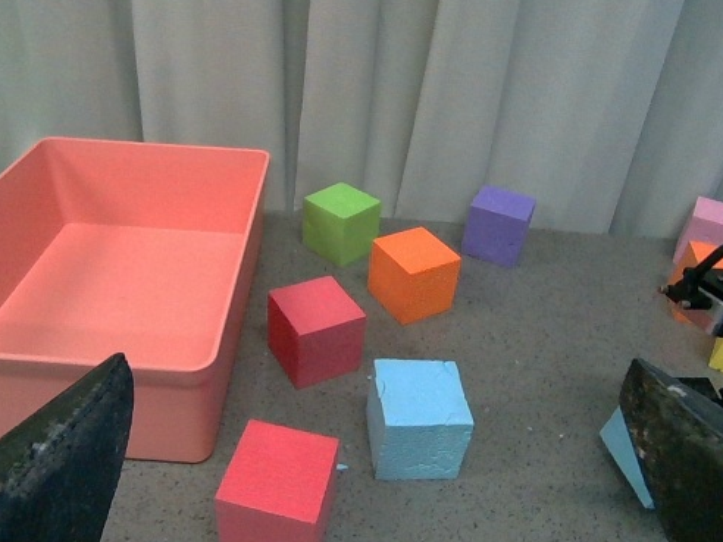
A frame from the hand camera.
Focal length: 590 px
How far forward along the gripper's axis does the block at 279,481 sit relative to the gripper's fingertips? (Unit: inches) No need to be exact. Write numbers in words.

six inches

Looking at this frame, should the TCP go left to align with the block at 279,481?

yes

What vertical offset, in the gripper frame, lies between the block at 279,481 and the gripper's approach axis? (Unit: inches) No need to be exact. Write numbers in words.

eight inches down

